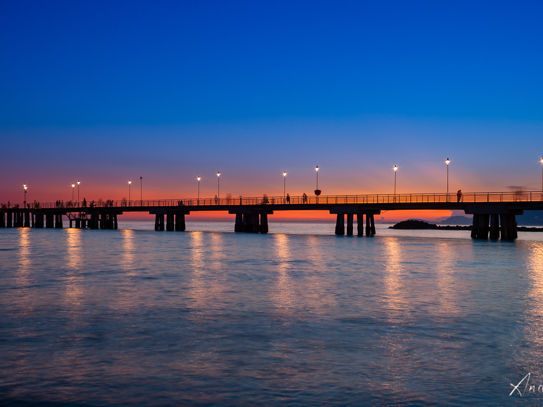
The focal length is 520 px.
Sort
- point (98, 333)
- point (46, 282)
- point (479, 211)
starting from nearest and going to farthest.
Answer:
1. point (98, 333)
2. point (46, 282)
3. point (479, 211)

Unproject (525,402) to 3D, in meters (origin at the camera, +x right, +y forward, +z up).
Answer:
(3.74, 7.68, -2.93)

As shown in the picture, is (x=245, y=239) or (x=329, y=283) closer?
(x=329, y=283)

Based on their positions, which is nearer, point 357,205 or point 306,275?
point 306,275

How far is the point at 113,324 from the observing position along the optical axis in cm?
1335

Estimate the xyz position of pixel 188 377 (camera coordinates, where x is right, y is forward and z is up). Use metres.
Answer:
(-1.39, 8.66, -2.91)

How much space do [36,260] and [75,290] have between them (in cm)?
1570

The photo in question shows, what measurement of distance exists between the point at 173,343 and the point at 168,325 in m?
2.19

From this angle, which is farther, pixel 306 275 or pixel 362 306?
pixel 306 275

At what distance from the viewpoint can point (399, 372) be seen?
9057 mm

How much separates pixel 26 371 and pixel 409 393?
6402 millimetres

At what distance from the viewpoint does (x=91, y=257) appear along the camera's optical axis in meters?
37.1

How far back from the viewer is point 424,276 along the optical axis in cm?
2584

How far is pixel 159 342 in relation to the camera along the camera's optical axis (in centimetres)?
1139

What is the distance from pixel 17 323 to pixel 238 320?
5.67 m

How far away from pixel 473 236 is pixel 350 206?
55.0 feet

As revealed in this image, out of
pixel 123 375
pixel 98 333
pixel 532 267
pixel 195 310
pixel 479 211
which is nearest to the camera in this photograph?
pixel 123 375

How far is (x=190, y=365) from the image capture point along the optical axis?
31.0ft

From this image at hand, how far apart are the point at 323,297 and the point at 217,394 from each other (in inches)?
426

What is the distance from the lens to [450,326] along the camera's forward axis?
13311 mm

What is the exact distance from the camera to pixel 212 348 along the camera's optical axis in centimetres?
1082

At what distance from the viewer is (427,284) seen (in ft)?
73.7

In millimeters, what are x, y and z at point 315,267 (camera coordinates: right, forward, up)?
(2581, 30597, -3766)
